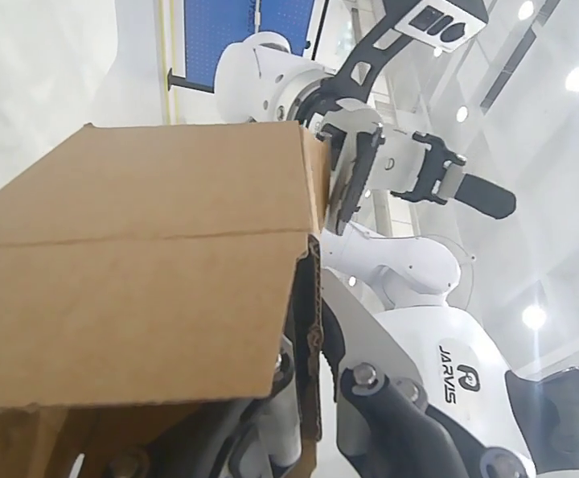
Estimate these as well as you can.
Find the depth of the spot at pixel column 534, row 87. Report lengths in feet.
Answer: 15
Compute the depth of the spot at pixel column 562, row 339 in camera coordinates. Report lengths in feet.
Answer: 13
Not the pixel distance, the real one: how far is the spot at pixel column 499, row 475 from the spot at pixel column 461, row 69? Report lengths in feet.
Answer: 21
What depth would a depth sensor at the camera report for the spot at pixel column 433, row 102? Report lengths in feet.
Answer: 20
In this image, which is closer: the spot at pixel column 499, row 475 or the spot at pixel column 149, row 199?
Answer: spot at pixel column 499, row 475
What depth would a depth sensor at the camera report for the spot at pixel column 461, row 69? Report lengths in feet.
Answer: 18
